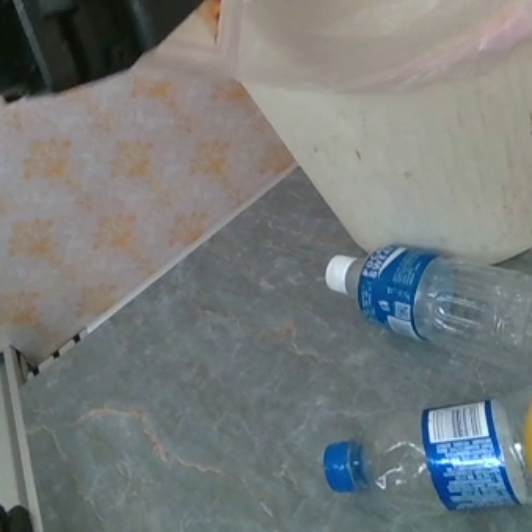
lens-to-bottle at <482, 311> distance (cm):
40.1
real distance the blue cap at <342, 459> to the lined cream bin at <468, 165> (cm):
20.7
width of the blue cap in scene (cm):
2.5
